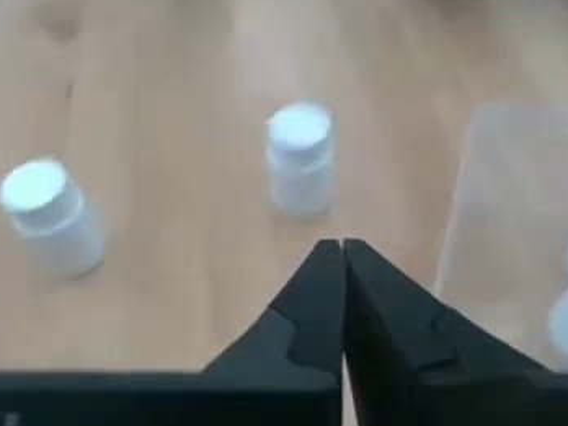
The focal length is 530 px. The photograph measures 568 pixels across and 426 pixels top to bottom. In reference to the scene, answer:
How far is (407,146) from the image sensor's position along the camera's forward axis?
0.39 m

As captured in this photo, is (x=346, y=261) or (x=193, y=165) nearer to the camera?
(x=346, y=261)

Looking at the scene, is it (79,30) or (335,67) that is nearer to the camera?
(335,67)

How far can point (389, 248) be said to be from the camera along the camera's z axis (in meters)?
0.34

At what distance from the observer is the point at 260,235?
345mm

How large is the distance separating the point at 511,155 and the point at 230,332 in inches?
9.21

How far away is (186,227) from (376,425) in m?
0.28

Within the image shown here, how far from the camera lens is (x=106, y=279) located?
330 mm

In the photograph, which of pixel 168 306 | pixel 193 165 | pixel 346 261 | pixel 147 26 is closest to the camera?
pixel 346 261

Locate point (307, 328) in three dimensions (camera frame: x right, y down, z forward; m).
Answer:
(0.003, 0.015, 0.069)

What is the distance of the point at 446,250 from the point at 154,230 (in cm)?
18.8

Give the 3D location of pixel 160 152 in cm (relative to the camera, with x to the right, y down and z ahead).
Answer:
(-9.1, -4.5, 39.0)

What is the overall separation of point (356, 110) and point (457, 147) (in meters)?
0.08

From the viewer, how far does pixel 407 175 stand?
370 mm

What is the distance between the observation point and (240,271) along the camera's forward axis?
0.33 m

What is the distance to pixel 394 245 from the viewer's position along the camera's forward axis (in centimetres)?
33.8

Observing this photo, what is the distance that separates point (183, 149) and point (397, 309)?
33.5 cm

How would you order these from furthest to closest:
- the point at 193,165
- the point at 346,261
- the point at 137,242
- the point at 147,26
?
the point at 147,26
the point at 193,165
the point at 137,242
the point at 346,261

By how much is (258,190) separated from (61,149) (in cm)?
15.6

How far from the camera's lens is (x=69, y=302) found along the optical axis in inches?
12.64

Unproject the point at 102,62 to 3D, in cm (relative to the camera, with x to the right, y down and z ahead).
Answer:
(-15.8, -13.1, 45.4)

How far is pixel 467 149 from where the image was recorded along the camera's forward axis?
0.38 m
